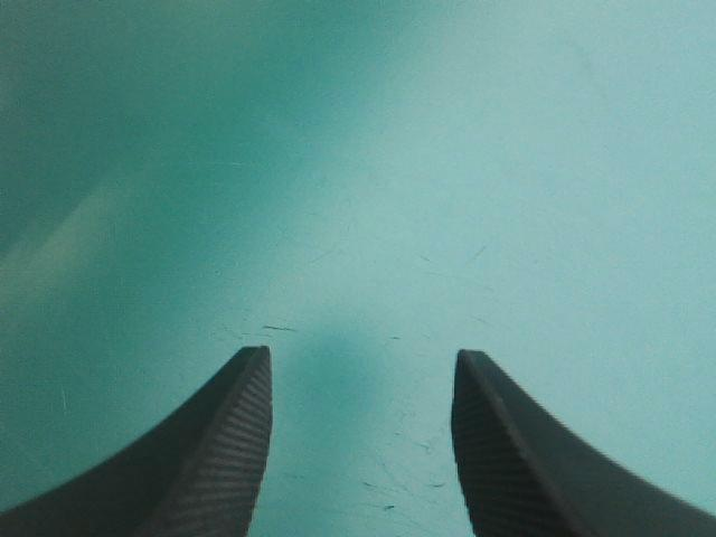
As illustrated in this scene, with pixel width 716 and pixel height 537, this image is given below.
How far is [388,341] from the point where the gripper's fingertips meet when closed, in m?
0.238

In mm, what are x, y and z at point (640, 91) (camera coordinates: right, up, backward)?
(203, 108, -399)

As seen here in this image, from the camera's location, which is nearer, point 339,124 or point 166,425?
point 166,425

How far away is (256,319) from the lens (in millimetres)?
356

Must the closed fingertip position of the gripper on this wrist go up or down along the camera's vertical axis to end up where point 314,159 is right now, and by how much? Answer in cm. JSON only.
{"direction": "up", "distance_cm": 8.9}

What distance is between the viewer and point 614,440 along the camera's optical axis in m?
0.353

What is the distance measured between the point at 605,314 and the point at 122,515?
0.361 m

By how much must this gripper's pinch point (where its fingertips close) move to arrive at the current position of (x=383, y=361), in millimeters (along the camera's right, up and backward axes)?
(16, -45, -233)

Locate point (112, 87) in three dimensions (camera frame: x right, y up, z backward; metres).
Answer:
(-0.166, 0.105, -0.378)

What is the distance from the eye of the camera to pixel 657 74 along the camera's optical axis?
40.2 cm

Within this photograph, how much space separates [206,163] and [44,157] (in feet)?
0.344

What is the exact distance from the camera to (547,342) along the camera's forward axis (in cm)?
36.2

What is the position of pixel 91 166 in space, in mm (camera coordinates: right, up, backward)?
(-176, 51, -368)

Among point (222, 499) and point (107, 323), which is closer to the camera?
point (222, 499)

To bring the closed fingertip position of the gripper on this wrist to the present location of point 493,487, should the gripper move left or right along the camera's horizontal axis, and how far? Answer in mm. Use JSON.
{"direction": "right", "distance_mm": 22}

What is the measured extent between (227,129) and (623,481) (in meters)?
0.346

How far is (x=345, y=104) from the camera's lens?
1.265 ft

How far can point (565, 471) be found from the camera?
7.4cm

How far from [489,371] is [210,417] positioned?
5.2 centimetres

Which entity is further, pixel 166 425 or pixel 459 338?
pixel 459 338

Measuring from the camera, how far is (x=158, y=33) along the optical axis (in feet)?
1.268

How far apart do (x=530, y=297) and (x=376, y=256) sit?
10.6 centimetres

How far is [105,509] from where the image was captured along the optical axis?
0.063 meters

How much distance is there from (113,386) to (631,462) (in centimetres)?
32.7

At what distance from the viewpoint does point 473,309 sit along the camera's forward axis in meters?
0.364
